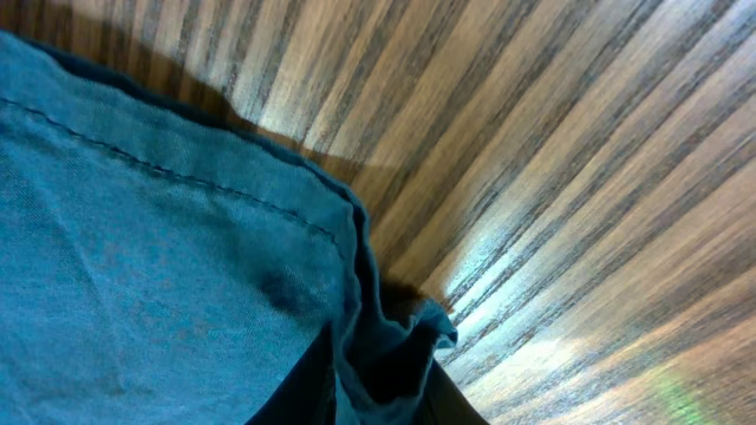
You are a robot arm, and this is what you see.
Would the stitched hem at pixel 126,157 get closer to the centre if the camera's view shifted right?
No.
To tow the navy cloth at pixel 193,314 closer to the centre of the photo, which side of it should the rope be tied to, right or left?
Right.
